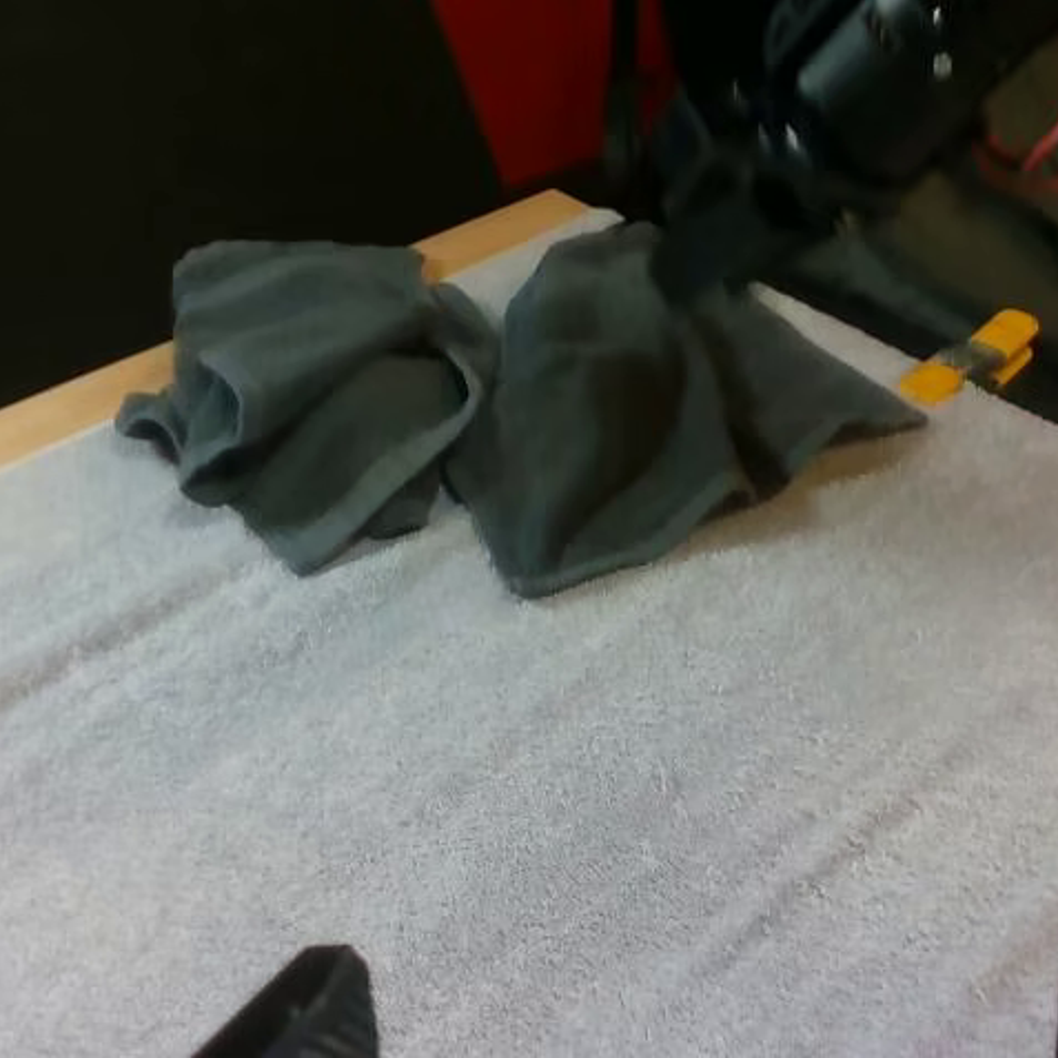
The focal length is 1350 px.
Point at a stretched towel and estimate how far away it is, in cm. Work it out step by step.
Position in the image: (333, 371)
Edges: (175, 331), (444, 452)
Apparent span = √((444 - 175)² + (452 - 331)²) = 295 px
True span ≈ 13.0 cm
Depth = focal length · true span / apparent span = 1350 · 13.0 / 295 = 59.5 cm
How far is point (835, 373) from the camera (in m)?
0.638
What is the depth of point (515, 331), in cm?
61.7
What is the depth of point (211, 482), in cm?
52.7
